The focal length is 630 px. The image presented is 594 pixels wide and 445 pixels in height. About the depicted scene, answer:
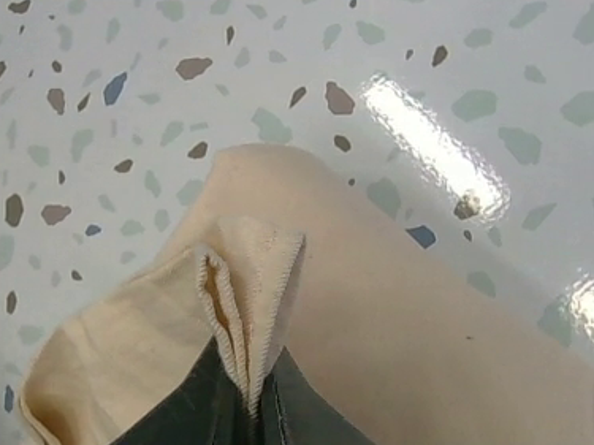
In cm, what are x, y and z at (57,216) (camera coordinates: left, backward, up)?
(14.3, -36.5, 0.4)

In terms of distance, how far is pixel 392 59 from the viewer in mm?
308

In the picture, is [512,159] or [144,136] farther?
[144,136]

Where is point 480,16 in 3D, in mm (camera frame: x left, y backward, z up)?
(-83, -296, 93)

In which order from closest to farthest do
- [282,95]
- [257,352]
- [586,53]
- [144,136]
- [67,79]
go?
1. [257,352]
2. [586,53]
3. [282,95]
4. [144,136]
5. [67,79]

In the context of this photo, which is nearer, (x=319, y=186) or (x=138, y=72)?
(x=319, y=186)

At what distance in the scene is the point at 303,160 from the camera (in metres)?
0.310

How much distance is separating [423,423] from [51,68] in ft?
0.999

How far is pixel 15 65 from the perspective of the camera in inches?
15.81

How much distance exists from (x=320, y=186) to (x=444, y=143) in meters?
0.059

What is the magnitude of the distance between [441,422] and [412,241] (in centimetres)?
8.0

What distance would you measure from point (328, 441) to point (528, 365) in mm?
196

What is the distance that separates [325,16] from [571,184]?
0.145 meters

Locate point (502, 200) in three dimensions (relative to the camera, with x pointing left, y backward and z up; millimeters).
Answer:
(-88, -276, 9)

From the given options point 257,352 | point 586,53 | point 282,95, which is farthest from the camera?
point 282,95

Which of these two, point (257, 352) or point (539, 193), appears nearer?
point (257, 352)

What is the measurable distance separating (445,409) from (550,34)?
168 mm

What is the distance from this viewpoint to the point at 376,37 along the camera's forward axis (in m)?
0.313

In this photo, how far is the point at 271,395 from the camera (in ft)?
0.330

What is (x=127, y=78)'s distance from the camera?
0.365 metres

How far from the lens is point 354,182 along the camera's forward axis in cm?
30.2

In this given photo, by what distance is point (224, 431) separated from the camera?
0.280 feet

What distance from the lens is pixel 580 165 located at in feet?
0.879
